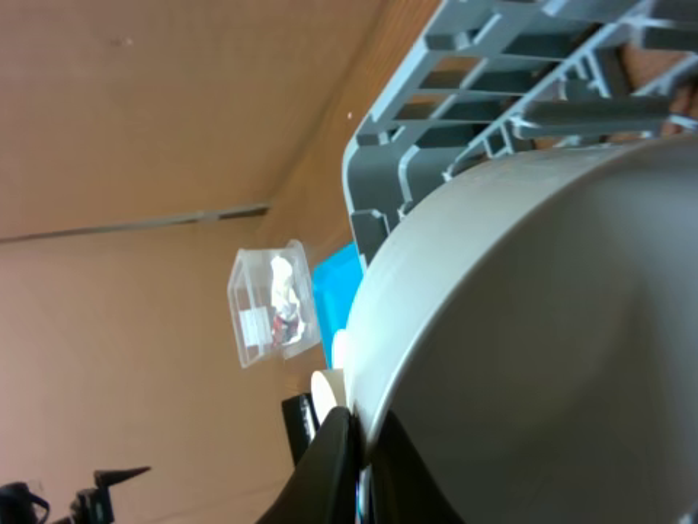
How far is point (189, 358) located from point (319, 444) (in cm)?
110.7

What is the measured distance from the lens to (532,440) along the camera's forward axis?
138 mm

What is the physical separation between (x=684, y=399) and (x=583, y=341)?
2.9 centimetres

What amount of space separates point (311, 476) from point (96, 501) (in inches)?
31.57

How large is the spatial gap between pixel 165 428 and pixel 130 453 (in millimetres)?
83

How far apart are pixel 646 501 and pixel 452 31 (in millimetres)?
186

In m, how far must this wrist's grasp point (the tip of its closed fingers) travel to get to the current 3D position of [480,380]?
0.06

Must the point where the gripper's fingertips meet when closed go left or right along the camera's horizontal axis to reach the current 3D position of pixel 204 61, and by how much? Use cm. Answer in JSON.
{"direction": "left", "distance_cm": 14.3}

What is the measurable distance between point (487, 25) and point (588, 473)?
176 millimetres

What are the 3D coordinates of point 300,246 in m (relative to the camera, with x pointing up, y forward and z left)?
(0.026, 0.804, 0.082)

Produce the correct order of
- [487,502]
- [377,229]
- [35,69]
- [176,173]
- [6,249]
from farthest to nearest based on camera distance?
[6,249], [176,173], [35,69], [377,229], [487,502]

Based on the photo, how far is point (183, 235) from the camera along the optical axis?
1125mm

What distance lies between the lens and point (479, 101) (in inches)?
10.92

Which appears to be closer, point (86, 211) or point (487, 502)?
point (487, 502)

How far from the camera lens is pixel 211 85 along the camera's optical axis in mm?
507

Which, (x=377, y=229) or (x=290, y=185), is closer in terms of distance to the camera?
(x=377, y=229)

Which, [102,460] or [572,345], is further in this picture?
[102,460]

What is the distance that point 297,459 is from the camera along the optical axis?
3.336 feet

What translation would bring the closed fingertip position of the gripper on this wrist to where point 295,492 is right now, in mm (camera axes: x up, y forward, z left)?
(4, -33, 9)

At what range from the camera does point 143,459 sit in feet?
3.43

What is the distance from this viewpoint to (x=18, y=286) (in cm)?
99.4

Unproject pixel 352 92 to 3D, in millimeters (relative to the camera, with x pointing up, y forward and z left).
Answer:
(191, 531, -5)

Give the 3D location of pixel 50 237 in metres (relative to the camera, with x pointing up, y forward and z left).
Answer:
(0.052, 1.020, 0.638)

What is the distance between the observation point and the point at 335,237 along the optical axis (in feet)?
2.11

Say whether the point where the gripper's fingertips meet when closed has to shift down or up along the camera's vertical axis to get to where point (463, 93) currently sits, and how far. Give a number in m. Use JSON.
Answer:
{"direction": "up", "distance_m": 0.123}

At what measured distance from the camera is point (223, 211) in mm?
1019

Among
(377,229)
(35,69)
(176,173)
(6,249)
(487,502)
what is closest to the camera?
(487,502)
